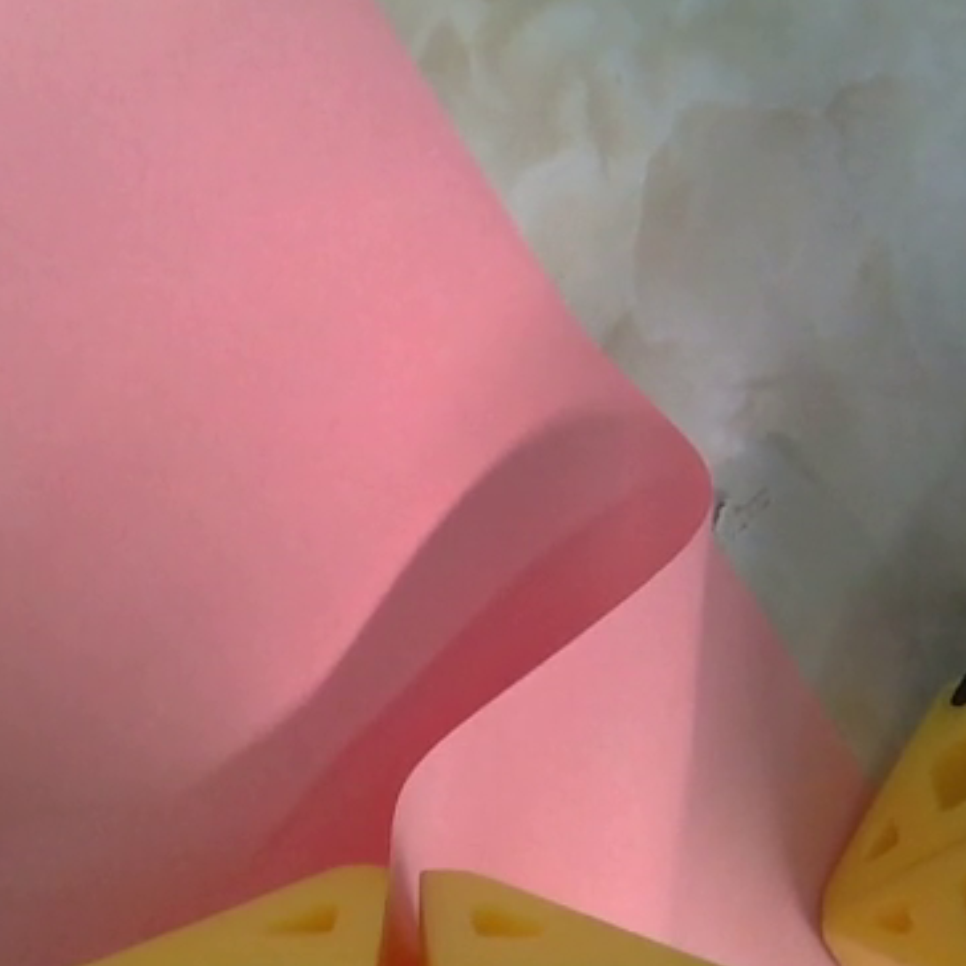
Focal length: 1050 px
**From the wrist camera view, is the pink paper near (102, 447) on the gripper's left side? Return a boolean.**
true

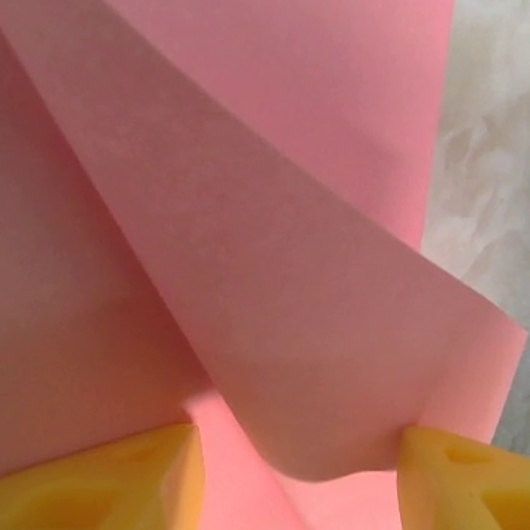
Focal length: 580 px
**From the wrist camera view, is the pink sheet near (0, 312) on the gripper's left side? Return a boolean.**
true

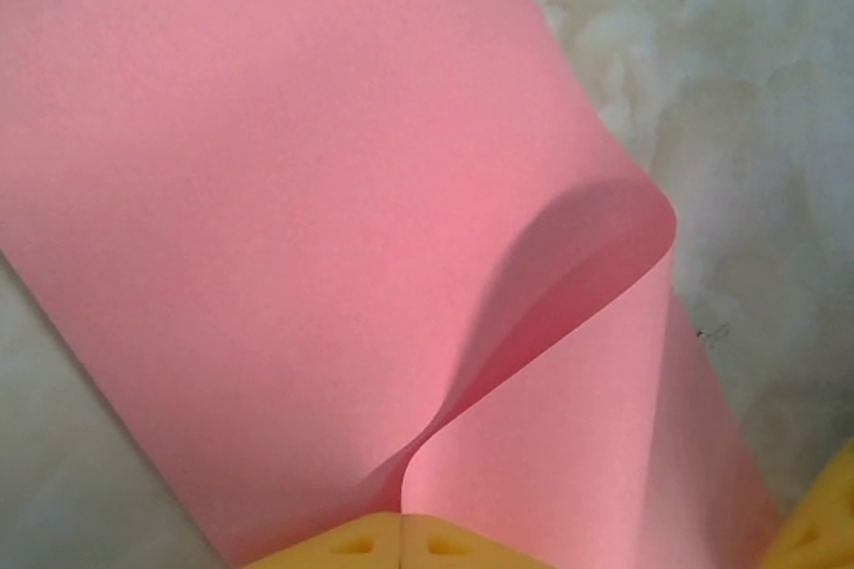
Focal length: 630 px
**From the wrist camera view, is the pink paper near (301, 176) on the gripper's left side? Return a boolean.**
true

